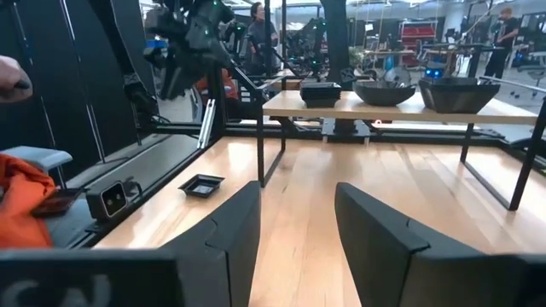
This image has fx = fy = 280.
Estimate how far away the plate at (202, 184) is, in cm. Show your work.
True size ≈ 6.1 cm
Edges: (185, 183), (218, 188)
Size in pixels = √((218 - 185)² + (188 - 183)²) = 33 px
Distance from the camera = focal length × true size / size in pixels = 280 × 6.1 / 33 = 51.8 cm
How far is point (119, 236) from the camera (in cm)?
38.9
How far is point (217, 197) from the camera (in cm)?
48.3
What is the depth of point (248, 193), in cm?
9.2
